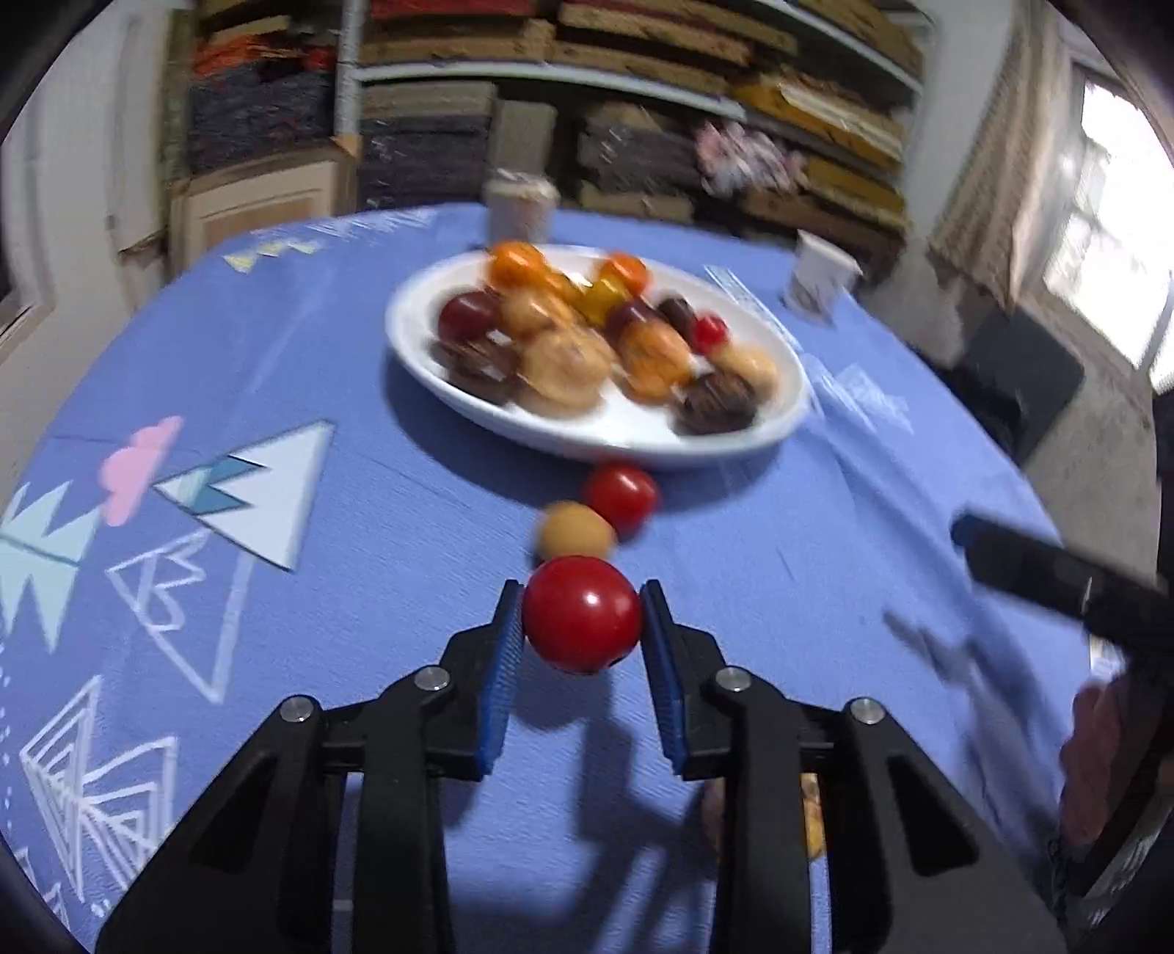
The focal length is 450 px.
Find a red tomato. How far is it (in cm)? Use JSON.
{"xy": [580, 610], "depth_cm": 10.6}
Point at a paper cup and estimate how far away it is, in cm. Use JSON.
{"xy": [825, 273], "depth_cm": 39.3}
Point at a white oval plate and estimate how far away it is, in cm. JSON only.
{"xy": [422, 299], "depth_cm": 26.1}
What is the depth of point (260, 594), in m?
0.14
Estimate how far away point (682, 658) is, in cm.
8.6
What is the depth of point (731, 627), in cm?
16.7
